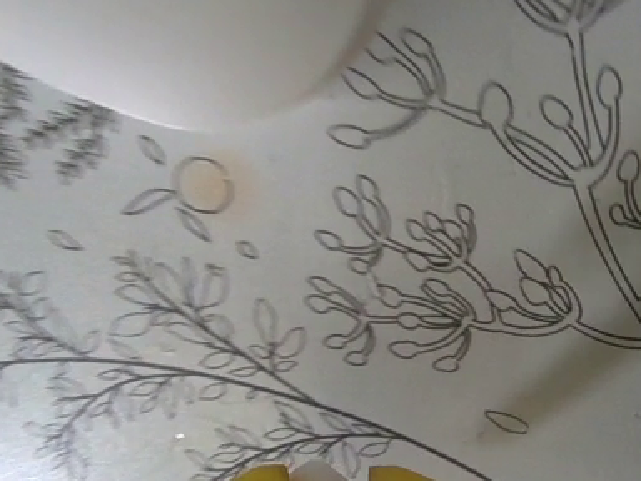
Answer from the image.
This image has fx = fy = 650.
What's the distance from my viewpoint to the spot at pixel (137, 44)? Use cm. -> 6.8
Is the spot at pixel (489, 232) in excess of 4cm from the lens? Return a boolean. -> True
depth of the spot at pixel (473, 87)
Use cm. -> 8.5
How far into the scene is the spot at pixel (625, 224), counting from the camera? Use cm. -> 8.6
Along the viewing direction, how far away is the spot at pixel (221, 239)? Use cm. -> 10.1
